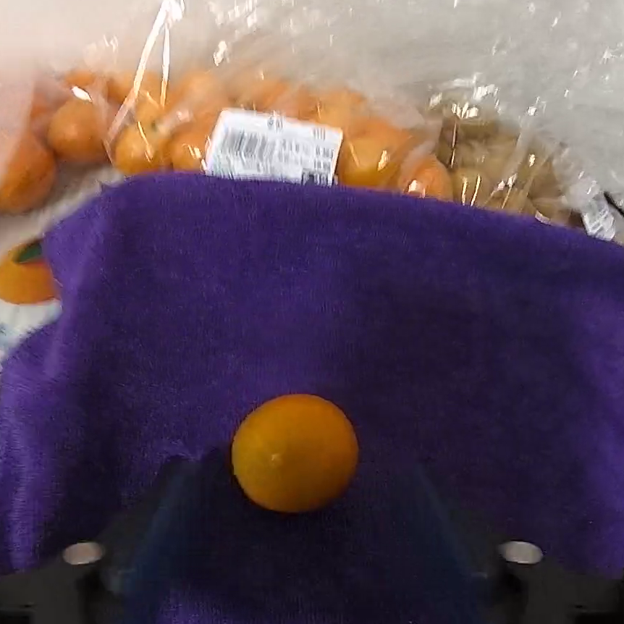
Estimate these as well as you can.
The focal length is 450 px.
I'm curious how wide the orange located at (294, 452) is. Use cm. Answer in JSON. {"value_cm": 3.3}
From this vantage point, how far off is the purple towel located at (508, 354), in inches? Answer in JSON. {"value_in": 6.7}
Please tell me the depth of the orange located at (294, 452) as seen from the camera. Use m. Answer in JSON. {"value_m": 0.108}
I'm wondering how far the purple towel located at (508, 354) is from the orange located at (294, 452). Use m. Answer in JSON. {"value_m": 0.110}
